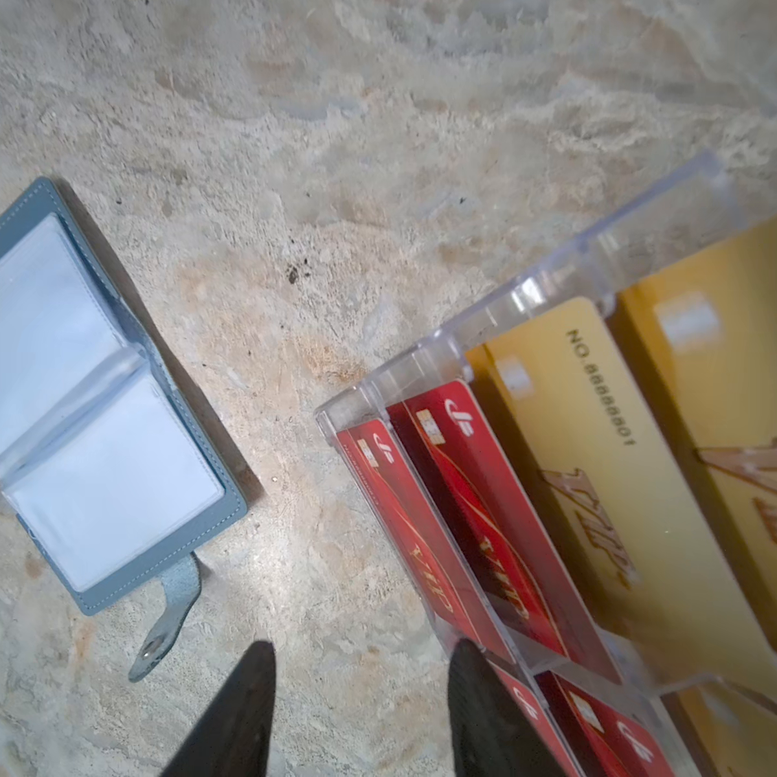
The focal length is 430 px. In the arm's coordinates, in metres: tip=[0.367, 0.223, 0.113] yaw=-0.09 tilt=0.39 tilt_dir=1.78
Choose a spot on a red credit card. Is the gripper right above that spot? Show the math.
Red credit card: at (420, 522)
Spot straight below the gripper: (374, 519)
Offset right in the image ~ 0.018 m
Offset up in the image ~ 0.012 m
Image right, in the arm's axes = (cos(yaw), sin(yaw)) = (cos(-0.09), sin(-0.09)) = (0.996, -0.090)
Image up, in the arm's axes = (-sin(yaw), cos(yaw)) = (0.090, 0.996)
Move = offset right * image right + offset up * image up = 0.018 * (0.996, -0.090) + 0.012 * (0.090, 0.996) = (0.019, 0.010) m
New position = tip + move = (0.367, 0.223) + (0.019, 0.010) = (0.386, 0.233) m
Length of the move = sqrt(0.019**2 + 0.010**2) = 0.021 m
Lined up (within 0.02 m)? 0.021 >= 0.02, so no
